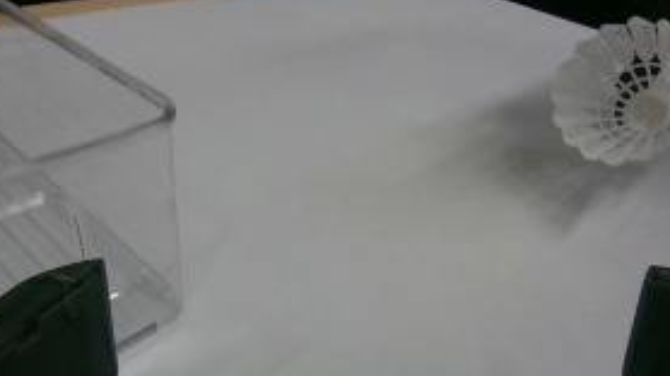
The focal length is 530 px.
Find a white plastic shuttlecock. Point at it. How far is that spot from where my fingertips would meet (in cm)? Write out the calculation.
Where the fingertips would meet: pixel (365, 297), depth ≈ 11.4 cm
White plastic shuttlecock: pixel (630, 90), depth ≈ 24.8 cm
Forward = object depth - fingertip depth = 24.8 - 11.4 = 13.4 cm
Right of the fingertips ≈ 13.8 cm
Down from the fingertips ≈ -9.0 cm
Total distance = √(forward² + right² + down²) = √(13.4² + 13.8² + (-9.0)²) = 21.2 cm
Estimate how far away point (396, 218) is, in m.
0.252
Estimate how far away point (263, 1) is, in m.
0.480
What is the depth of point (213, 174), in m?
0.262
